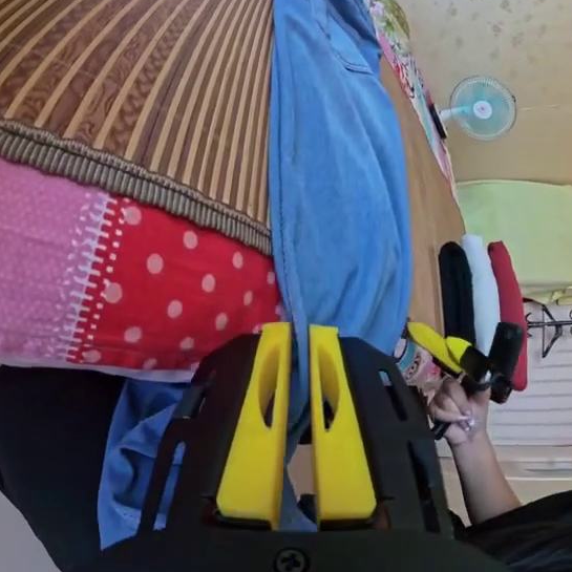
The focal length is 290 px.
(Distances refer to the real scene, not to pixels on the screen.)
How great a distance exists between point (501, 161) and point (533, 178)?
1.539ft

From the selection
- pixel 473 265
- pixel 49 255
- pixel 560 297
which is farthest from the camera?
pixel 560 297

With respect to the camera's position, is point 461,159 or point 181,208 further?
point 461,159

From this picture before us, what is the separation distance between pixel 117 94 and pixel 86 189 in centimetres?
5.6

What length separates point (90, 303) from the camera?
113mm

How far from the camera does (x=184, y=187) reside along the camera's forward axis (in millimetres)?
144

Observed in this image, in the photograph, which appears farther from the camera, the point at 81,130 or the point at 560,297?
the point at 560,297

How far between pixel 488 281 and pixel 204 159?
33.39 inches

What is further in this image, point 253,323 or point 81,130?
point 253,323

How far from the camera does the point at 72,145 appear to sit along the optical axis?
10.3 cm

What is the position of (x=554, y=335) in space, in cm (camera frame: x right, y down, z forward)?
(249.0, 35.8, 200.8)

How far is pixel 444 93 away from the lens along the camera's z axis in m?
1.651

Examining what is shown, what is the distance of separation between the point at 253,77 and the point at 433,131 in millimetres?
1627

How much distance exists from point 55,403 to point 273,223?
0.207 metres

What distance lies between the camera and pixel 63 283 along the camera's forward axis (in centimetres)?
10.3

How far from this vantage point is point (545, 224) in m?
2.029

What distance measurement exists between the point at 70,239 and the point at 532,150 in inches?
119.24

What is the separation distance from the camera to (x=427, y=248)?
2.266 ft

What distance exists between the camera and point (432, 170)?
3.416 feet

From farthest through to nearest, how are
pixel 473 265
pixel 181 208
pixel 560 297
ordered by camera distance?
pixel 560 297, pixel 473 265, pixel 181 208

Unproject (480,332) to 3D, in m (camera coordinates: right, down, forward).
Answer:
(0.534, 0.112, 0.697)

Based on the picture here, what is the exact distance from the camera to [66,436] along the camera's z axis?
0.169 m

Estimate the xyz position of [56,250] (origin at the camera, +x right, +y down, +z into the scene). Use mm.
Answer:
(-92, -18, 99)
